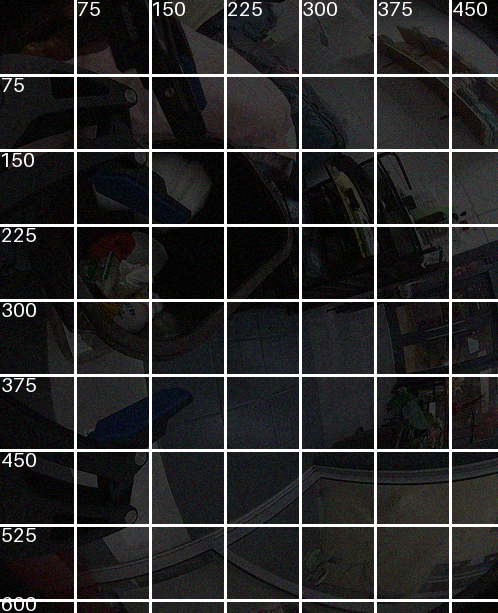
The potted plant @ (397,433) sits 1.24 m from the camera.
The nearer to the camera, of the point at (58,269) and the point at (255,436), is the point at (58,269).
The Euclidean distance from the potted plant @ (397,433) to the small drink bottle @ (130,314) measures 1.76 m.
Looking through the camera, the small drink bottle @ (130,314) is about 0.33 m away.
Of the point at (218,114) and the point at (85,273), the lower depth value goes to the point at (218,114).
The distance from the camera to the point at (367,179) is 0.60 m.
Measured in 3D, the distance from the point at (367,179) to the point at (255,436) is 1.13 m.
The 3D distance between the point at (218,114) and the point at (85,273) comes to 0.31 m.
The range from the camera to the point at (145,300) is 0.43 m.
